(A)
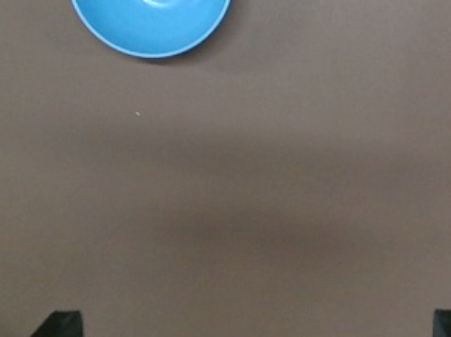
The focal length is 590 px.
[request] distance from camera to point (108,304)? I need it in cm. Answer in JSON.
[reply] {"answer_cm": 59.7}
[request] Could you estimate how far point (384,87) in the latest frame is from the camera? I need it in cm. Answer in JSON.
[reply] {"answer_cm": 52.2}
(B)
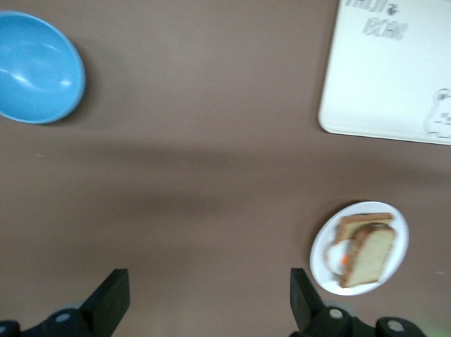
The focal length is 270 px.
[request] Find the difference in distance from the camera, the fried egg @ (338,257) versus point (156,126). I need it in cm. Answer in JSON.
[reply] {"answer_cm": 11.2}
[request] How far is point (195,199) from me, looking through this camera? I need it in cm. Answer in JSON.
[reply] {"answer_cm": 49.5}
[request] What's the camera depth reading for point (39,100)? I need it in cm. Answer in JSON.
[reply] {"answer_cm": 39.1}
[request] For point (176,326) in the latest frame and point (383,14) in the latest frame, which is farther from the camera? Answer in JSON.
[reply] {"answer": "point (176,326) in the latest frame"}
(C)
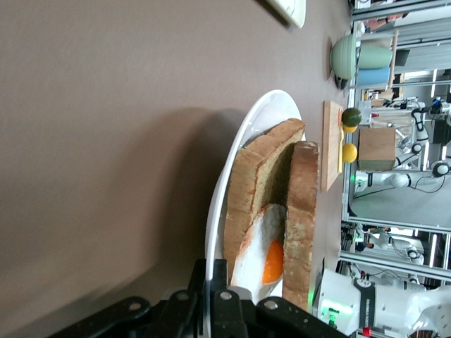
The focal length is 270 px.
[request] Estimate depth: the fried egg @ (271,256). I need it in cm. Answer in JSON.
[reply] {"answer_cm": 19.8}
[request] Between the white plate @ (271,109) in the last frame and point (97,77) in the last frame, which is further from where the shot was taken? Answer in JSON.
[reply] {"answer": "white plate @ (271,109) in the last frame"}
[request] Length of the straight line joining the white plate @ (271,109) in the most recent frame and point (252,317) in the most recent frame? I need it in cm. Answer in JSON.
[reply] {"answer_cm": 14.8}
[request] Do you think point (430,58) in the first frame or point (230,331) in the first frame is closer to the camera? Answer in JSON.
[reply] {"answer": "point (430,58) in the first frame"}
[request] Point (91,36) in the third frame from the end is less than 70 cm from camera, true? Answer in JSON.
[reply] {"answer": true}
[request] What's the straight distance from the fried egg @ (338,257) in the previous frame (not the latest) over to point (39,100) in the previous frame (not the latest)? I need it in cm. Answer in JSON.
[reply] {"answer_cm": 59.8}
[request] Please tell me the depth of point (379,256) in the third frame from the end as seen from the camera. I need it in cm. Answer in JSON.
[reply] {"answer_cm": 56.1}
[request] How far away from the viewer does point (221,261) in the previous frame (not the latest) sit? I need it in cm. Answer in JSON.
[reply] {"answer_cm": 54.0}
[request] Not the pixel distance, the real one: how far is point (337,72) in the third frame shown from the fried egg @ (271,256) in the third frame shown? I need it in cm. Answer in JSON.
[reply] {"answer_cm": 69.4}
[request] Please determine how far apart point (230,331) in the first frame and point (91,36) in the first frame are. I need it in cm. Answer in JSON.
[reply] {"answer_cm": 30.8}
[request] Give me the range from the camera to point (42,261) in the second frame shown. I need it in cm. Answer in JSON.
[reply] {"answer_cm": 46.7}
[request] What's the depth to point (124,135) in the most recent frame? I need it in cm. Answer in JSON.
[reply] {"answer_cm": 13.6}
